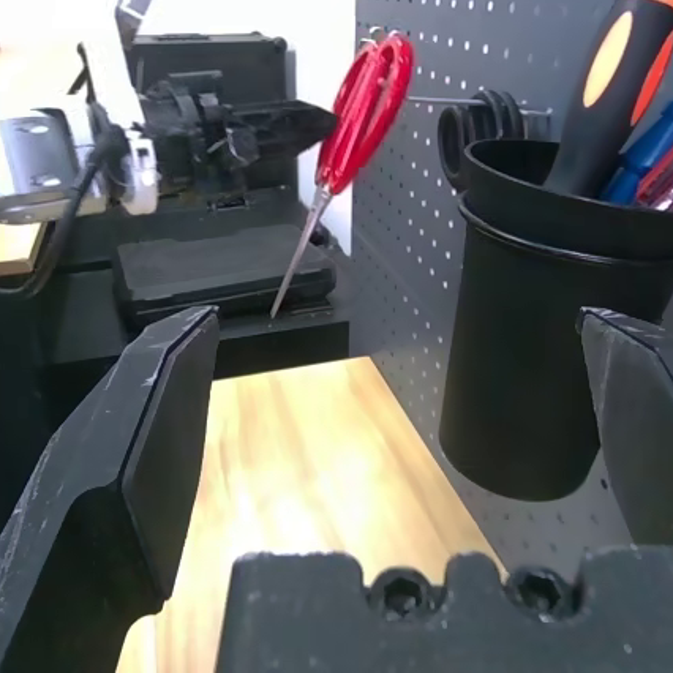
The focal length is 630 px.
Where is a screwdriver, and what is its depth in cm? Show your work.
Pixel: (637, 37)
Endpoints: (585, 71), (652, 100)
Apparent size = √((652 - 585)² + (100 - 71)²) = 73 px
True size ≈ 2.4 cm
Depth = focal length × true size / apparent size = 630 × 2.4 / 73 = 20.7 cm
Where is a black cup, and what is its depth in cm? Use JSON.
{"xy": [545, 253], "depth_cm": 18.4}
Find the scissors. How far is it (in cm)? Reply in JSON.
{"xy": [375, 89], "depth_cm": 33.3}
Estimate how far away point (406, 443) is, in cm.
55.8
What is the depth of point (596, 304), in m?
0.189
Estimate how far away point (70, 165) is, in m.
0.296
